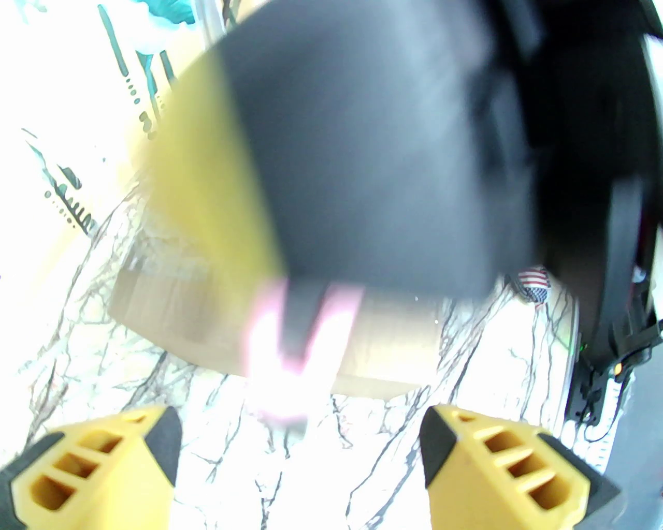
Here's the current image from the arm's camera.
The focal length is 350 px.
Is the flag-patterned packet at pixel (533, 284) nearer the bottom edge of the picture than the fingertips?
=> nope
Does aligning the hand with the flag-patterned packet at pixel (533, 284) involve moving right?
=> yep
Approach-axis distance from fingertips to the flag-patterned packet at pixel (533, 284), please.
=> 21.6 cm
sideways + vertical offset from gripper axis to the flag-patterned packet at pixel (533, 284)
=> 29.7 cm to the right, 10.7 cm down
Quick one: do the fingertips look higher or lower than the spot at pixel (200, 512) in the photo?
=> higher
